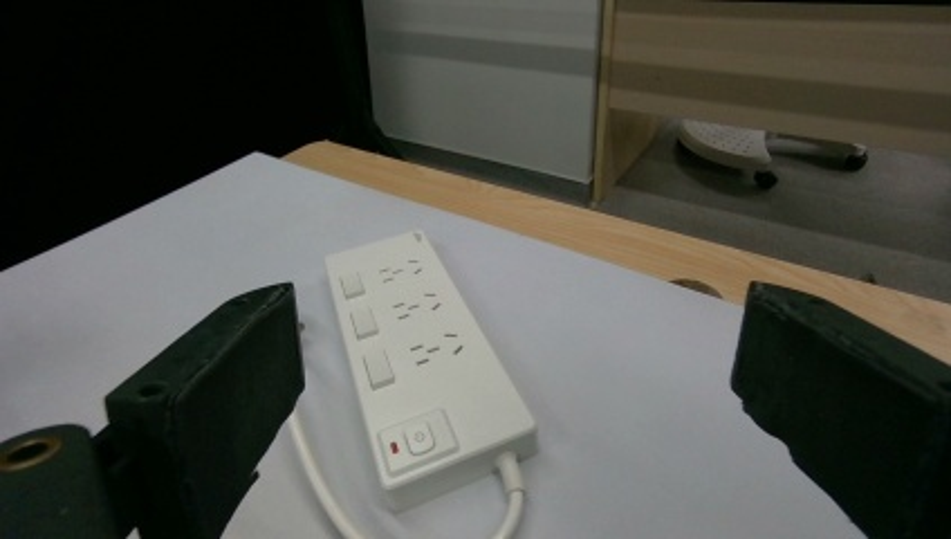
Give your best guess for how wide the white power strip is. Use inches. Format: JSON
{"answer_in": 3.3}
